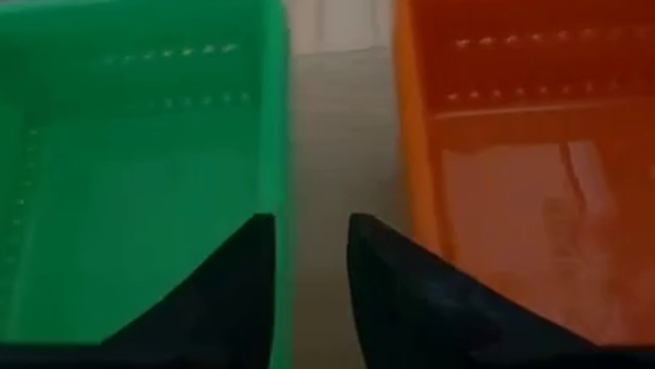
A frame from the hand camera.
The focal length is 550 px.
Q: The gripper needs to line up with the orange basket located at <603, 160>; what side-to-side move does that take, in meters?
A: right by 0.097 m
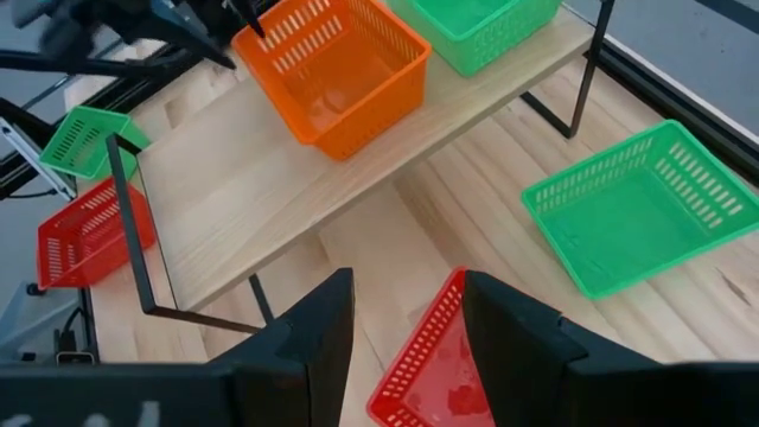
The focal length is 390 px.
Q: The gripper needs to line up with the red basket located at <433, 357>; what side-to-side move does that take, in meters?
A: right by 0.046 m
